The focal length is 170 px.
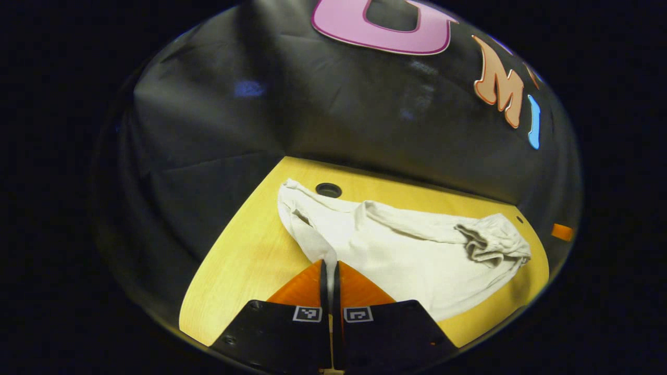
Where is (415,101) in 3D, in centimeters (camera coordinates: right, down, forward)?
(16.5, -20.5, 26.1)

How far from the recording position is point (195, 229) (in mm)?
342

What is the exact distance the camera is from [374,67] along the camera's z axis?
22.1cm

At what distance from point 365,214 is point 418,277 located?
0.135 metres

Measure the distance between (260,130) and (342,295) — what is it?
38.7cm

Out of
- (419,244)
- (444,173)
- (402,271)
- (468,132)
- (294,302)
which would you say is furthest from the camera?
(444,173)

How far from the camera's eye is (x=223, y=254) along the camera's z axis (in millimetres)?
165

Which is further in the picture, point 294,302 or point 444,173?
point 444,173

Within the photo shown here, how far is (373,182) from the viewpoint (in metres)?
0.403

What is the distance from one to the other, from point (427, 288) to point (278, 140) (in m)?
0.441

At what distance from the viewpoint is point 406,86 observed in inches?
9.48

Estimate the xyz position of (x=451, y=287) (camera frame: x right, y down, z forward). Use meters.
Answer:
(0.164, 0.154, 0.150)

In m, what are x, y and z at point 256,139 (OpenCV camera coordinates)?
(-0.184, -0.139, 0.350)

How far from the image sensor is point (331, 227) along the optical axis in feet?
0.775

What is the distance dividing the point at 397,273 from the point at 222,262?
8.68 inches

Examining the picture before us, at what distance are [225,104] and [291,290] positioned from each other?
15.24 inches

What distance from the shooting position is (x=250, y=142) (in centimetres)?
34.9

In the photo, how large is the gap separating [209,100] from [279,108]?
16.5cm

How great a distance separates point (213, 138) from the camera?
0.288 m

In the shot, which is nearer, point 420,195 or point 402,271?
point 402,271

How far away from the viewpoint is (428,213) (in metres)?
0.289

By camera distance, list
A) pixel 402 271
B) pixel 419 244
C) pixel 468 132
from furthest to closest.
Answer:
pixel 468 132 → pixel 419 244 → pixel 402 271

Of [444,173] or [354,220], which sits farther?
[444,173]
